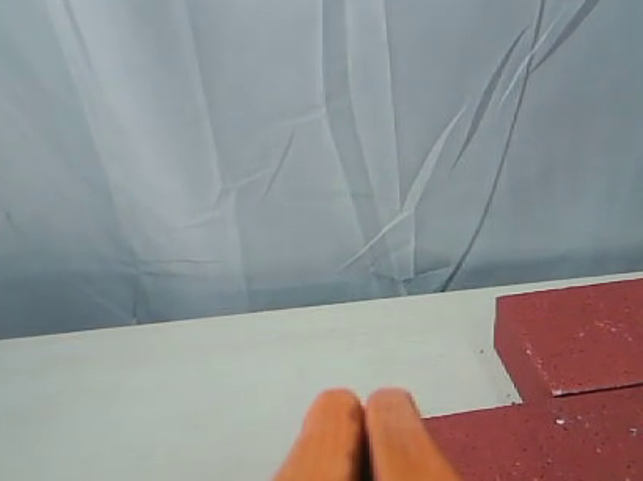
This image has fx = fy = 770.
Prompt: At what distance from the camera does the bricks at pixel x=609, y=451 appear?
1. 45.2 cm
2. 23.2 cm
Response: 1

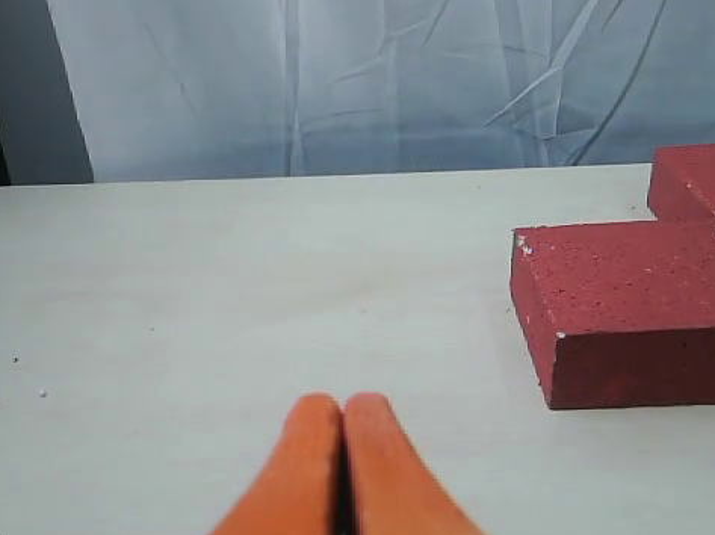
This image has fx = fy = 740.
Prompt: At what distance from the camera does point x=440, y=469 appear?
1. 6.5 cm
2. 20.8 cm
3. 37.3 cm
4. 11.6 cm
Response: 3

